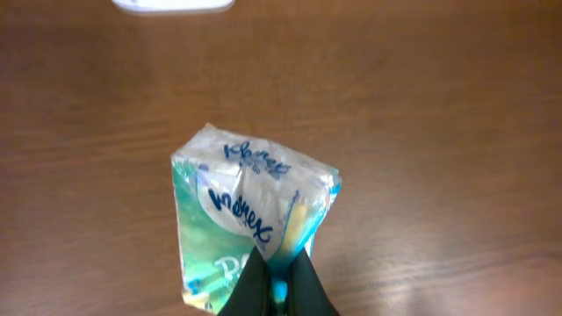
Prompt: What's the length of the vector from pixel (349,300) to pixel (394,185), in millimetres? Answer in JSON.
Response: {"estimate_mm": 122}

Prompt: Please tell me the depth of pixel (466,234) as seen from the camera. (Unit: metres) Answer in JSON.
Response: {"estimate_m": 0.304}

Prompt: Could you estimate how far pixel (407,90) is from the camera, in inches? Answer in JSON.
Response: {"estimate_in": 11.1}

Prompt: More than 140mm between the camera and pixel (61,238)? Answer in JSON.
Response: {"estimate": true}

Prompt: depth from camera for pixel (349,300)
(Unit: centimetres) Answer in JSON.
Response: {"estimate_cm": 28.0}

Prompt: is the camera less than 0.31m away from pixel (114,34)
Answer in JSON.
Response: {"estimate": true}

